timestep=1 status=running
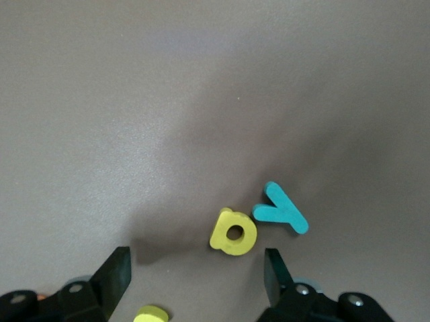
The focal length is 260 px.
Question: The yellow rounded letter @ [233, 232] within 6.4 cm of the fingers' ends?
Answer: yep

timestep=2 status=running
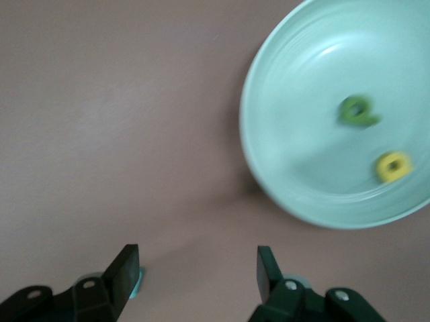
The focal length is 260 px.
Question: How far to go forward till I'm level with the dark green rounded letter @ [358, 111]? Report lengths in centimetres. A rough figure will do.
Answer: 7 cm

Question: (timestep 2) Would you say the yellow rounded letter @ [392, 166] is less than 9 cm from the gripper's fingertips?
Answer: nope

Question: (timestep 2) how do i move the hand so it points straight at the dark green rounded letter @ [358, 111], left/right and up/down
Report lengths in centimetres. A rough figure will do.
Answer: right 14 cm / up 10 cm

